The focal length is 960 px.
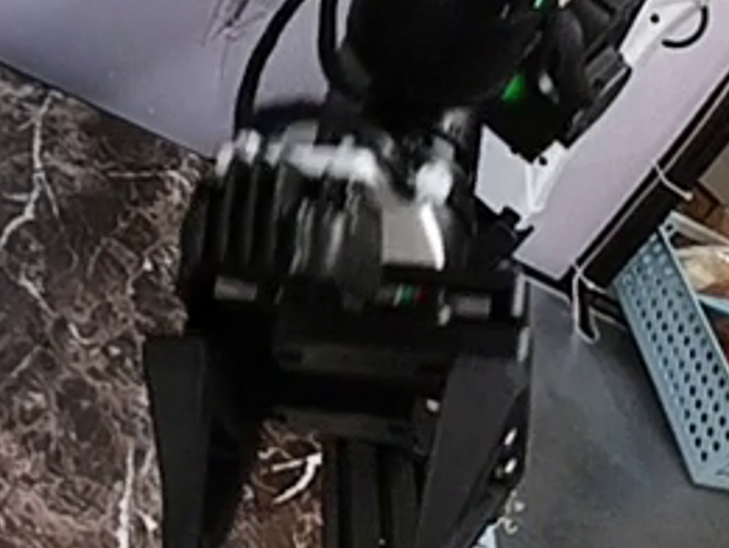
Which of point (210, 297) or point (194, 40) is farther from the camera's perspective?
point (194, 40)

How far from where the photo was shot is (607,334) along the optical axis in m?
0.912

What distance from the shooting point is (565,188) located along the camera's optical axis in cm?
87.2

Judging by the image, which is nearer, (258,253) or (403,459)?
(258,253)

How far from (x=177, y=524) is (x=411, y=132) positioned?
5.45 inches

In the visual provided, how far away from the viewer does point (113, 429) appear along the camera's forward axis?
1.619 feet

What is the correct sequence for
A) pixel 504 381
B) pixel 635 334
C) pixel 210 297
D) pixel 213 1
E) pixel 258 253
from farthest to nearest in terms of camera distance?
pixel 635 334
pixel 213 1
pixel 210 297
pixel 504 381
pixel 258 253

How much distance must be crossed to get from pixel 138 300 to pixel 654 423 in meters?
0.501

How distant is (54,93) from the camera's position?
2.283 ft

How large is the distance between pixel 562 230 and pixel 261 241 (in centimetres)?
73.8

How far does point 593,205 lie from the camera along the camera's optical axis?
88.3 cm

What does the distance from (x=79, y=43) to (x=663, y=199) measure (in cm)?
54.2

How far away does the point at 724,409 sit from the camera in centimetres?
79.2

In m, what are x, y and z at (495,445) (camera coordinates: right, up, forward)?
(0.034, -0.043, 0.242)

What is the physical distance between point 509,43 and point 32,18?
1.894 ft

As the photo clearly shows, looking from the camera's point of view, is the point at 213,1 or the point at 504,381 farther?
the point at 213,1

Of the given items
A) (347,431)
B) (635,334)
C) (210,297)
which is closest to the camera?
(210,297)

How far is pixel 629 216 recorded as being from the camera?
2.907ft

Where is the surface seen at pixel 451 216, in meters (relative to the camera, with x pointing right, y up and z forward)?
(0.026, 0.017, 0.283)

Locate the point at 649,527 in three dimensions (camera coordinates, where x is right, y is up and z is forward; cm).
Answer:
(22.8, -19.7, 72.0)

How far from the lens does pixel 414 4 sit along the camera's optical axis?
0.847 ft

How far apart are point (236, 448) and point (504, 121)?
15.5 cm

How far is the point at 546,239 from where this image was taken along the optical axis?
2.963 ft
